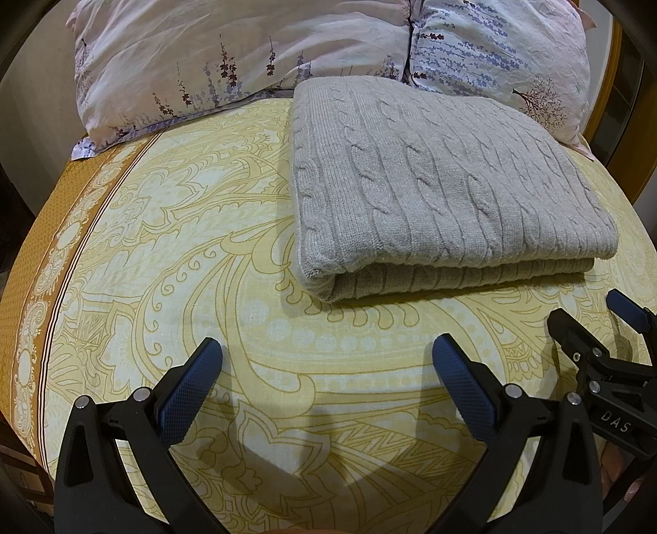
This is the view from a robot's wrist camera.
**Question:** How far does the camera sit from the sheet at (230, 254)?
**Answer:** around 5.1 inches

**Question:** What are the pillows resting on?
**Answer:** A yellow patterned bedsheet

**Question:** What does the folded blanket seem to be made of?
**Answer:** It seems to be made of cable-knit yarn.

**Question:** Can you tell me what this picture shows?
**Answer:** Black gripper jaws reach over a bed with a yellow patterned sheet, a folded light grey knitted blanket and two pillows with printed plant designs.

